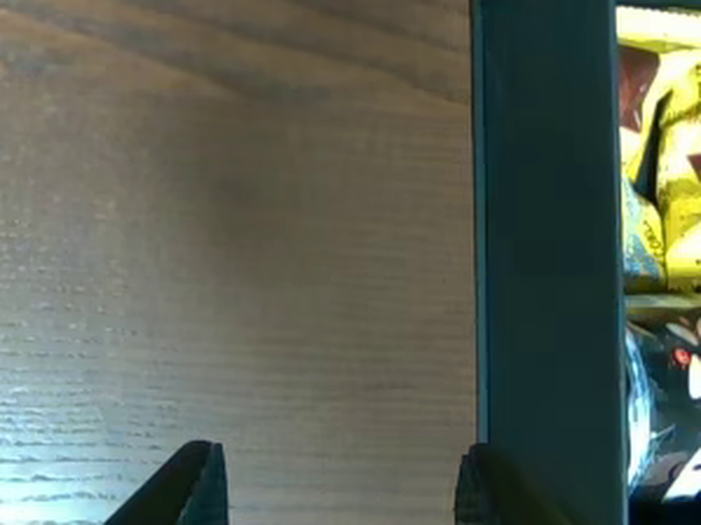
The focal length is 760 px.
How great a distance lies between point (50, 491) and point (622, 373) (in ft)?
0.573

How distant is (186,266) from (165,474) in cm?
17.3

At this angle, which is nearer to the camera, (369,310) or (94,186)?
(94,186)

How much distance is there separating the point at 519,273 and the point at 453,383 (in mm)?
51

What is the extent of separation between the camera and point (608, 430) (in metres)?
0.208

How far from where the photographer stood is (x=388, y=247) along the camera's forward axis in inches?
10.64

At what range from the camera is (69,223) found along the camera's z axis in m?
0.241

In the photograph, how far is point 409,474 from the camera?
0.895 feet

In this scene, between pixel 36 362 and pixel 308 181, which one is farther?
pixel 308 181

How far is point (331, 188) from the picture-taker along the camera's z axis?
26.4 cm

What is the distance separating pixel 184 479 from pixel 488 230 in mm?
203

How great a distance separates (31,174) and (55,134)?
15 mm

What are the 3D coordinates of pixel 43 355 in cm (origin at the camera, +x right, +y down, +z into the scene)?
(-9.7, 2.9, 24.0)

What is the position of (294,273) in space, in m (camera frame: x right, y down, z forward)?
(-0.019, 0.003, 0.261)

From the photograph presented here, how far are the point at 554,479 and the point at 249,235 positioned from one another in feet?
0.403

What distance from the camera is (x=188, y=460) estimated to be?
0.087 metres

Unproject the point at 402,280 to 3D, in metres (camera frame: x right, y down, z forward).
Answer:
(0.018, 0.006, 0.272)

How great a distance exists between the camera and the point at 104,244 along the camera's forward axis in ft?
0.801

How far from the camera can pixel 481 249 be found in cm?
27.6

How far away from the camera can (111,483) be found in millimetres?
246

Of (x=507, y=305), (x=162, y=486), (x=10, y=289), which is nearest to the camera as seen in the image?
(x=162, y=486)

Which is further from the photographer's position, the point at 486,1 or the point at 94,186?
the point at 486,1

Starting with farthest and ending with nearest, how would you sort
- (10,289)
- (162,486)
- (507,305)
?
(507,305)
(10,289)
(162,486)
